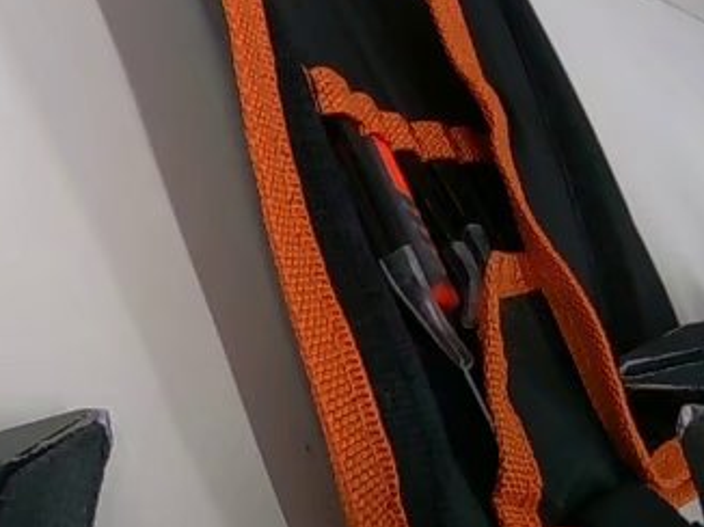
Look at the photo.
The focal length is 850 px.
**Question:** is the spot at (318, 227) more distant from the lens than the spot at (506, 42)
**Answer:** No.

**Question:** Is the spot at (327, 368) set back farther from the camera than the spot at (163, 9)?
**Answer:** No.

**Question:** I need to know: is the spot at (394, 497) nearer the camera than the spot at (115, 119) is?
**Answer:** Yes.

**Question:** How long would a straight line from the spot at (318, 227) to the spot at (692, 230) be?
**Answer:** My estimate is 212 mm.

